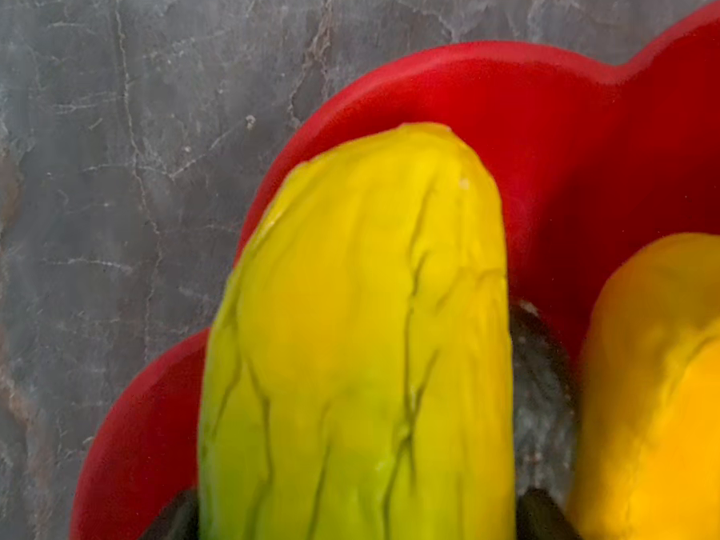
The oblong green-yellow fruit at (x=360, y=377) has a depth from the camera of 75 millimeters.
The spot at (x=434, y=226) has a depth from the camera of 82 millimeters.
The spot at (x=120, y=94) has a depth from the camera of 162 millimeters.
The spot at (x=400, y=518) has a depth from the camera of 69 millimeters.
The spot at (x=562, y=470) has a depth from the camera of 112 millimeters.
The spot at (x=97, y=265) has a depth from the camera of 167 millimeters.
